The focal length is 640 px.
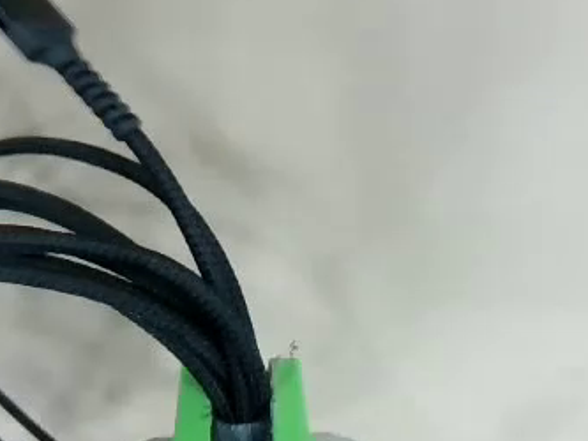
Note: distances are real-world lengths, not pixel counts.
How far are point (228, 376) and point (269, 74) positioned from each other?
8.7 cm

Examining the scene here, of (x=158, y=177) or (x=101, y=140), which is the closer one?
(x=158, y=177)

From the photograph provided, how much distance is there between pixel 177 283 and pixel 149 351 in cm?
9.3

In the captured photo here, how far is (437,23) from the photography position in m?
0.173

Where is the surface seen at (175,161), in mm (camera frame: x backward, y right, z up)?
(-186, -35, 17)

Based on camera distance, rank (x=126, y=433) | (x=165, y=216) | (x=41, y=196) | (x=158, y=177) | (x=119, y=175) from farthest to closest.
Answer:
1. (x=126, y=433)
2. (x=165, y=216)
3. (x=119, y=175)
4. (x=41, y=196)
5. (x=158, y=177)

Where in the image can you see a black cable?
[2,269]

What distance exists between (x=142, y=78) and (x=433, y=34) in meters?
0.084

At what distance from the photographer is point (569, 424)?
0.761 ft

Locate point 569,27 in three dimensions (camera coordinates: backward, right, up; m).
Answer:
(-0.175, 0.083, 0.058)

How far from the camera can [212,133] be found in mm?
183

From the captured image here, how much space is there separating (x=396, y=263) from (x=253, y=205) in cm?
4.9

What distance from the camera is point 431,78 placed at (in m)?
0.180

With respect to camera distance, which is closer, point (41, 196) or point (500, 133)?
point (41, 196)

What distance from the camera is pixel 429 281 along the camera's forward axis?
20.5 cm

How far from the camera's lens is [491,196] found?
0.195m

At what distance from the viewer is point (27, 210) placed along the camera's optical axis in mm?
151

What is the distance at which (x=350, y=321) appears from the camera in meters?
0.209
